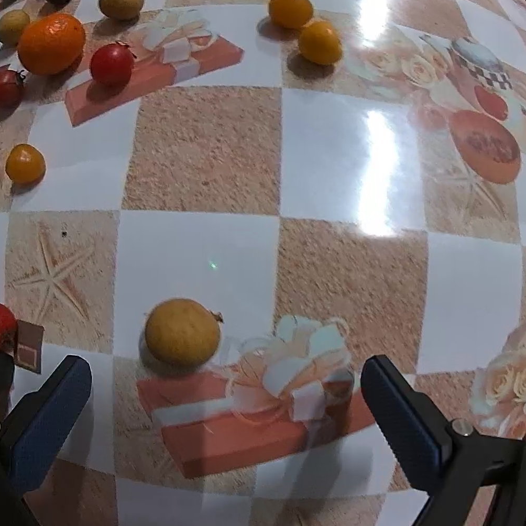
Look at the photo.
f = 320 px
### Is the breadth of the matte tan round fruit located at (183, 337) smaller than 4 cm?
Options: No | Yes
Yes

### Along the viewing direction, how far away is the matte tan round fruit located at (183, 337)?
Options: 10.5 cm | 5.2 cm
10.5 cm

